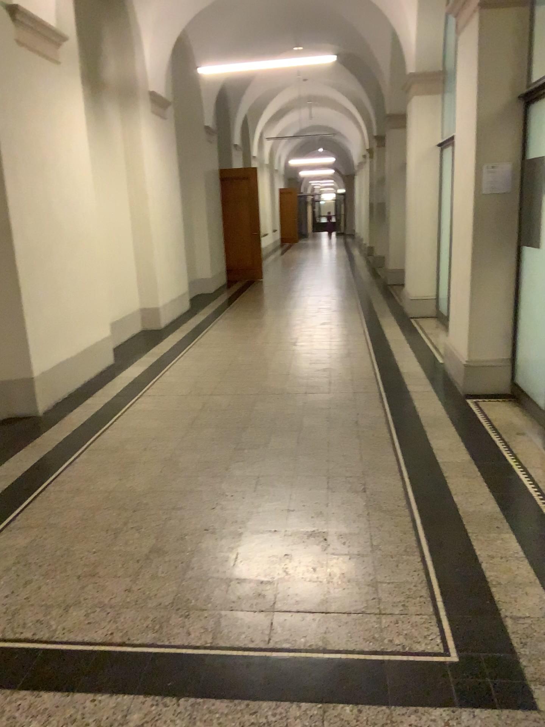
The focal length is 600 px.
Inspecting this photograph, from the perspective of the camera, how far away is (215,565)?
262 centimetres

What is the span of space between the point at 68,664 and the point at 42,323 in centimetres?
331

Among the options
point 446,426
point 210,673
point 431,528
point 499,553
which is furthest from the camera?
point 446,426

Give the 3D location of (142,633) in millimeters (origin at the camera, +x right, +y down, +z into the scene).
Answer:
(-481, 993, 2207)

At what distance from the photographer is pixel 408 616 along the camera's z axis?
2240 millimetres

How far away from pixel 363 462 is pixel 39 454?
2.11 metres

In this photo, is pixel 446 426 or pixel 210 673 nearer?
pixel 210 673

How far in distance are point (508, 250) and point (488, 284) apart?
0.29 metres

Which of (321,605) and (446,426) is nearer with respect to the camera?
(321,605)

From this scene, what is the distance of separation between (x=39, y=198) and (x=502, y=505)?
4.03m

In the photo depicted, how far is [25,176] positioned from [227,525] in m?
3.19

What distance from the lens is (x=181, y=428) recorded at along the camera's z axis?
4.31 meters

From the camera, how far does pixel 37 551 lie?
2.80 metres

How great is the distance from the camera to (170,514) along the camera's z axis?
3086mm

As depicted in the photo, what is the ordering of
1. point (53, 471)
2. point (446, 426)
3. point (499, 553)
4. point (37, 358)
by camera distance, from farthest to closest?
point (37, 358)
point (446, 426)
point (53, 471)
point (499, 553)

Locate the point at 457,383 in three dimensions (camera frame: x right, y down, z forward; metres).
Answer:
(1.48, 0.18, 4.89)

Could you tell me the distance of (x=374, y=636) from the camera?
2.15m

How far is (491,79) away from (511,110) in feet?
0.86

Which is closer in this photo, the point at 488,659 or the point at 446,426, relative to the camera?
the point at 488,659

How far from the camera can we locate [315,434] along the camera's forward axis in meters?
4.09

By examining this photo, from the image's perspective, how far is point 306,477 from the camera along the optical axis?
11.3 ft

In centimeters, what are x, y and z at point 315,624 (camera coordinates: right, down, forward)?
(15, 97, 222)

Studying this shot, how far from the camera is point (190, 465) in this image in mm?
3670
